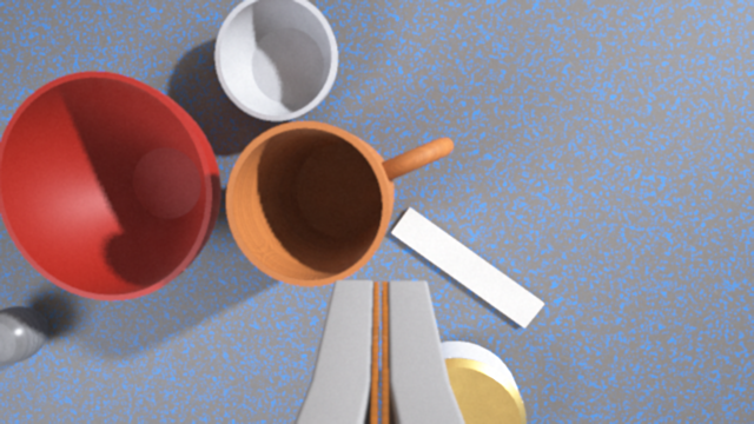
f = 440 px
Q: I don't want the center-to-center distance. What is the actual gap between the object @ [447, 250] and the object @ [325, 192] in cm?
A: 0.8cm
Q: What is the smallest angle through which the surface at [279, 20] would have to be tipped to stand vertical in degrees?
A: 33 deg
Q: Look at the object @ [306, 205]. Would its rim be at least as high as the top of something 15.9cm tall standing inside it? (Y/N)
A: N
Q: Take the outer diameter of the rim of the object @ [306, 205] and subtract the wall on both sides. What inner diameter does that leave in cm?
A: 7.0cm
